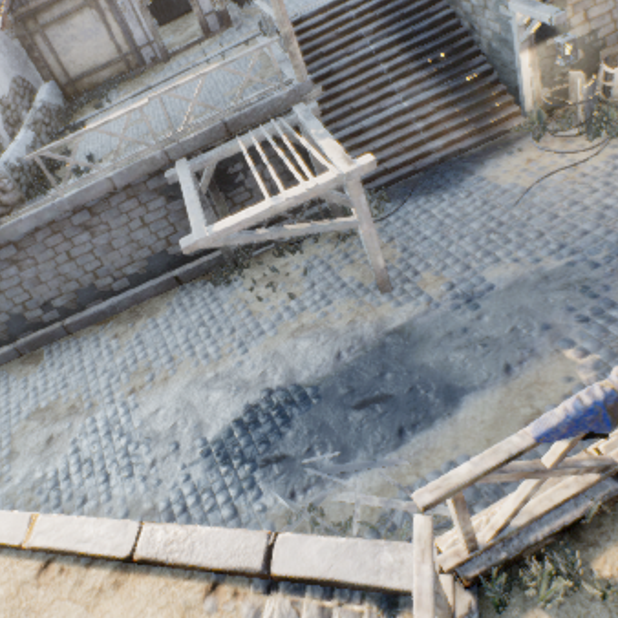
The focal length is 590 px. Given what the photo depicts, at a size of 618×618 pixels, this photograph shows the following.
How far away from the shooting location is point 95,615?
5.63m

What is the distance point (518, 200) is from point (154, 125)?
8.28 meters

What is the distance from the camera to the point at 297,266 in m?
13.5

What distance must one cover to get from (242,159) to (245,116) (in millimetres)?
1083

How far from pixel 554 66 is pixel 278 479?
36.0 feet

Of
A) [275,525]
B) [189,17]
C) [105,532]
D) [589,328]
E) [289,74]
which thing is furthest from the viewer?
[189,17]

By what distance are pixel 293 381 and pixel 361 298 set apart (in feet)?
7.47

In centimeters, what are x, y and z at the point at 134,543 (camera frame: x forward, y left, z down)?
(588, 178, 234)

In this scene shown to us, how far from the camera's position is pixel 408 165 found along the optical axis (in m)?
14.7

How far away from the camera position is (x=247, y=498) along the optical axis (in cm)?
987

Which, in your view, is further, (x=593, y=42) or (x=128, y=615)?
(x=593, y=42)

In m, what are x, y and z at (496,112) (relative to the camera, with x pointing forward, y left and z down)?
(14.76, -4.37, -4.80)

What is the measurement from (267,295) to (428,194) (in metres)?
4.37

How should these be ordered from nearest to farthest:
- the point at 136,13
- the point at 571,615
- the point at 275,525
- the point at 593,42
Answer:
the point at 571,615, the point at 275,525, the point at 593,42, the point at 136,13

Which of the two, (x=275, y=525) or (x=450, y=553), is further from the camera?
(x=275, y=525)

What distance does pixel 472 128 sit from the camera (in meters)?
14.6

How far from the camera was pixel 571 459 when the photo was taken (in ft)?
16.5

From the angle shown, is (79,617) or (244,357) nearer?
(79,617)

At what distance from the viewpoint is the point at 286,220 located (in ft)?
46.7

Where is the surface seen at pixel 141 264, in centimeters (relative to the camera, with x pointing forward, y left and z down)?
(1389, 415, -112)

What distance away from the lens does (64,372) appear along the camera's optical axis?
13317 mm

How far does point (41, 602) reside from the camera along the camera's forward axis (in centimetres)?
585

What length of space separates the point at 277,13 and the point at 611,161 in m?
7.41
